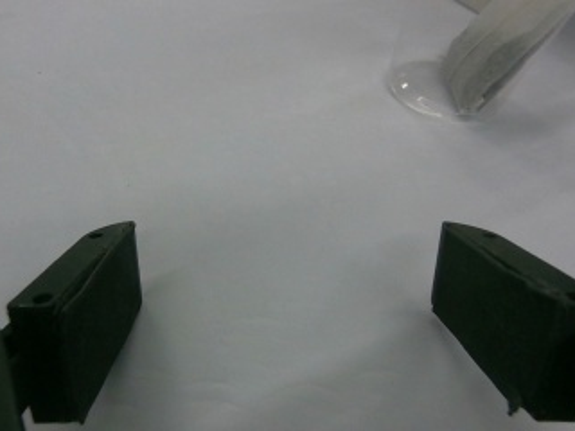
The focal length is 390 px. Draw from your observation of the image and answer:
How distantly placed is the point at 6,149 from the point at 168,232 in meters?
0.069

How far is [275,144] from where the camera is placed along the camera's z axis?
145 millimetres

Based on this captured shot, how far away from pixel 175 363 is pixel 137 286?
0.022 meters

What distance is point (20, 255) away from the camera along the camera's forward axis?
10.4cm

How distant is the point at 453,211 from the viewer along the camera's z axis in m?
0.135

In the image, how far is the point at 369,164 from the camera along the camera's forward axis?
0.473 feet

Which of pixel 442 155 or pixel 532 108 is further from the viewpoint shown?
pixel 532 108

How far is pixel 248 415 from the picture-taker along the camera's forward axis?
8.8cm

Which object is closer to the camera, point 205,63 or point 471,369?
point 471,369

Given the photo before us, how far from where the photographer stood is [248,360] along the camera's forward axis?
0.096 meters

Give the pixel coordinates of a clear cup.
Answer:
(451, 76)

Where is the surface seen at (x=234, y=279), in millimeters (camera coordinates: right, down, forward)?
(-15, 18, 109)

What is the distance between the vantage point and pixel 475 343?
8.3 centimetres

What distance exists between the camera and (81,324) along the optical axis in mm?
63

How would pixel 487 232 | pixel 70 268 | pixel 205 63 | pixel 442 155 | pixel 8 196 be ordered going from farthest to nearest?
pixel 205 63 > pixel 442 155 > pixel 8 196 > pixel 487 232 > pixel 70 268

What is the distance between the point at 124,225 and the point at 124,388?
3.8 centimetres

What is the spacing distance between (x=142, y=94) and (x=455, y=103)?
0.131 m

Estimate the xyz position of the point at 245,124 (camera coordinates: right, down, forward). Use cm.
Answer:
(-1.7, -3.5, 15.0)
